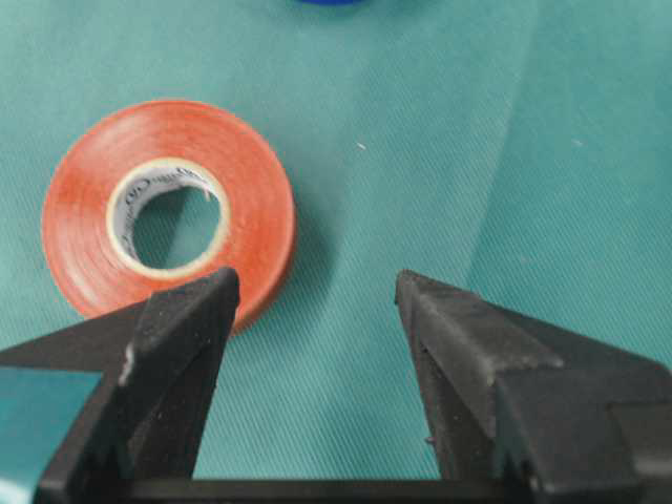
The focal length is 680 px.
Query: Of the orange-red roll located at (257, 209) and the spot at (145, 349), which lies nearer to the camera?
Result: the spot at (145, 349)
Query: What's the depth of the spot at (100, 100) in this frame?
Result: 22.6 centimeters
Query: What's the distance to the spot at (324, 205) from the camera position?
Result: 21.9 centimeters
Query: Distance of the spot at (648, 156) from the lens?
Result: 22.2 centimeters
Query: Now find how far the spot at (100, 100) is from the orange-red roll located at (257, 209).
Result: 7.3 centimeters
